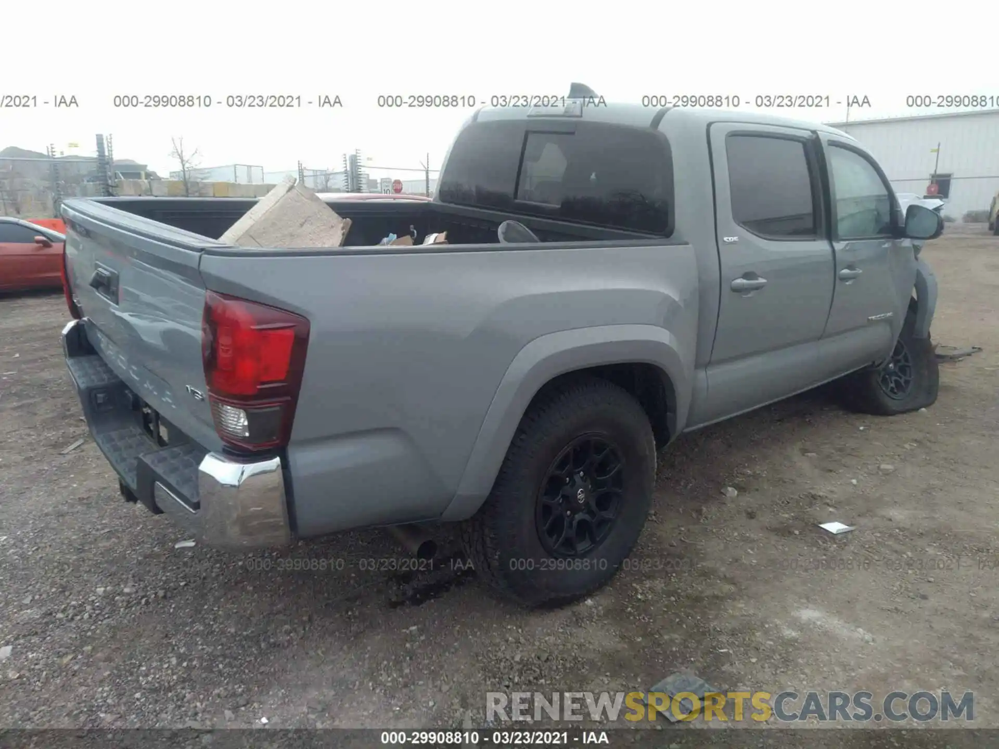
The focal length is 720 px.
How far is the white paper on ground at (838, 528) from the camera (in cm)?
352.0
